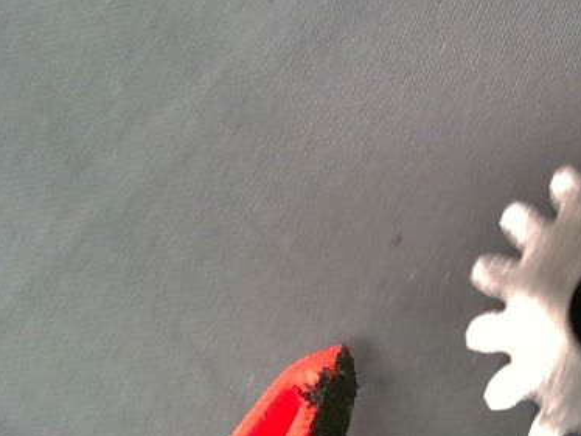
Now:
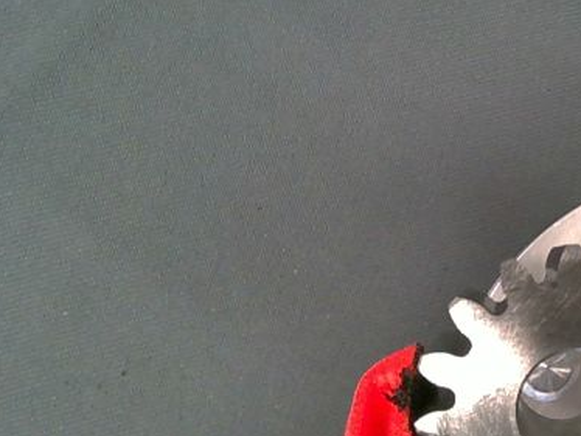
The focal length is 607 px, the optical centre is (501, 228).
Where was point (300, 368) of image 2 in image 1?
out of view
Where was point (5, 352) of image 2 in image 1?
[536, 134]
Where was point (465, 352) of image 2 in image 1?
moved
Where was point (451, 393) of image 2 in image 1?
moved
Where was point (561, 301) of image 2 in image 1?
moved
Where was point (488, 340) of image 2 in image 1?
moved
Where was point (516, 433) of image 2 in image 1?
moved
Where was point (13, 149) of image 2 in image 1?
out of view
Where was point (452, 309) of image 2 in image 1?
moved
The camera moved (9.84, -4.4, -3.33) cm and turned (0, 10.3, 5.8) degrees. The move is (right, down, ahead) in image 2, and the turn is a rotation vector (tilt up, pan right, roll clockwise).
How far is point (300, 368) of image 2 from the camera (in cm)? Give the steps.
Same point in image 1: out of view, so can't triangulate
Depth ≈ 14.4 cm
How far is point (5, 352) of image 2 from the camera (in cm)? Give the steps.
Same point in image 1: (536, 134)
Lens distortion: too large to triangulate
Depth ≈ 13.6 cm
